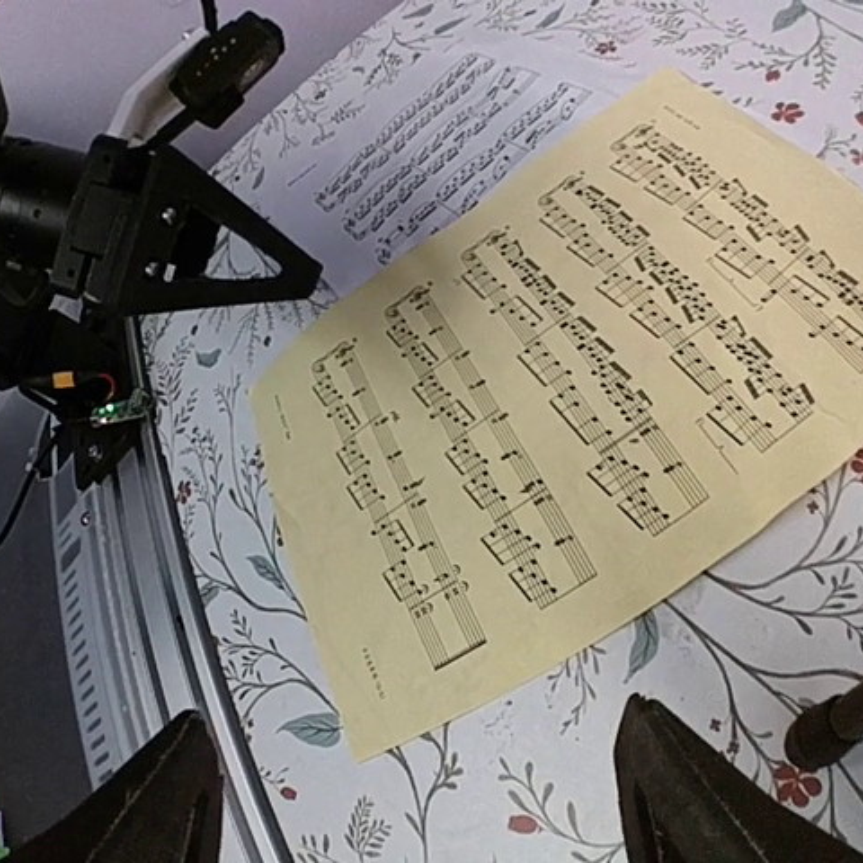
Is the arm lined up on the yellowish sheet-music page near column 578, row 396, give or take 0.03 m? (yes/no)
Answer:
No
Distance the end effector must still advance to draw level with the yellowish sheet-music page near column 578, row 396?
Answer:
About 15.3 cm along the axis.
